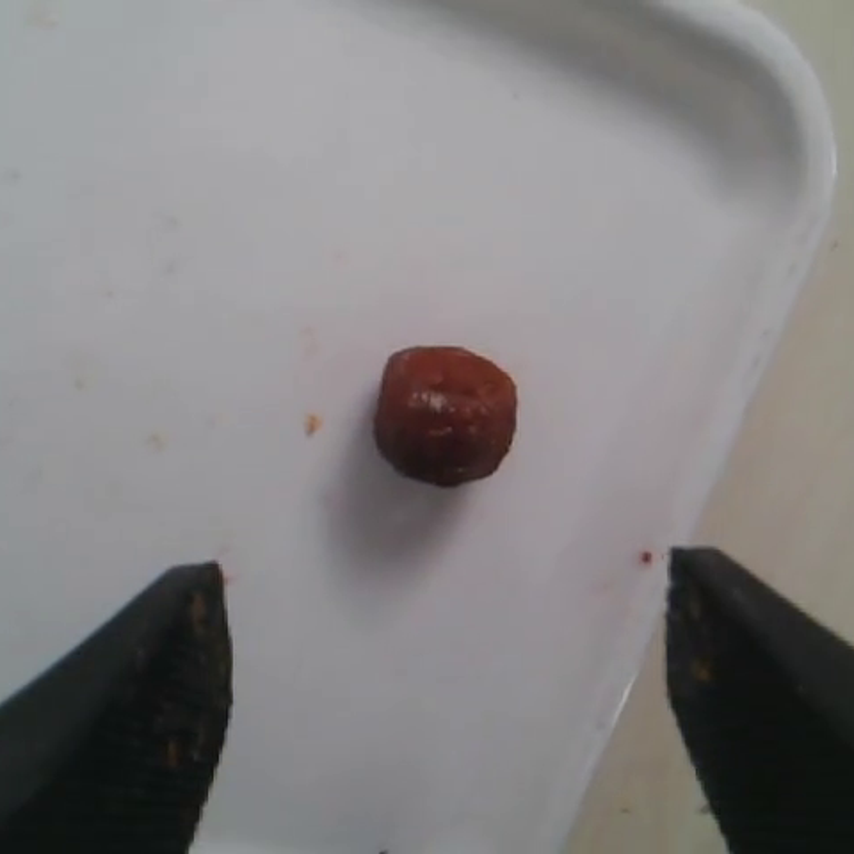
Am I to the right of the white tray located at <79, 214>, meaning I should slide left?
Yes
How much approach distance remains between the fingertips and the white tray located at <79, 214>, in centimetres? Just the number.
3.7
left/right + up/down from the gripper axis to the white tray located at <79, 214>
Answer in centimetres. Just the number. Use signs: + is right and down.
(-5.7, -4.9)
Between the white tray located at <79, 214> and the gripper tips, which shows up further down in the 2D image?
The gripper tips
